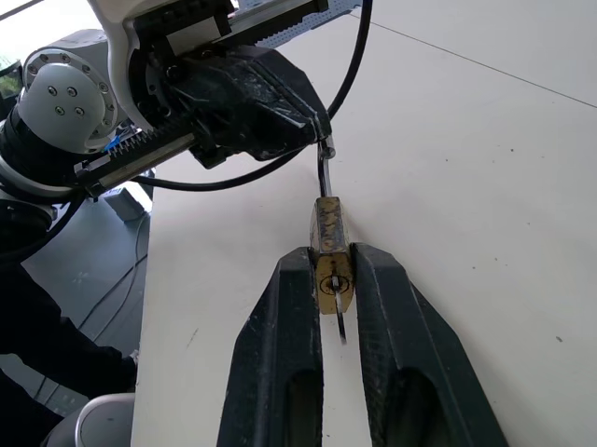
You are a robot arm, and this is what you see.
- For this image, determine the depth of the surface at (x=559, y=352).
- ~16.7 centimetres
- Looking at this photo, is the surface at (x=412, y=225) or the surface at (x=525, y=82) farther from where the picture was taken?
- the surface at (x=525, y=82)
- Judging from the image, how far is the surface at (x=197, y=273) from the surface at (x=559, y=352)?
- ~23.3 centimetres
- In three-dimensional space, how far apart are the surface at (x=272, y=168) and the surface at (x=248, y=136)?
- ~20.5 centimetres
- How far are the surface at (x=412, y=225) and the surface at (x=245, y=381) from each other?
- ~20.6 centimetres
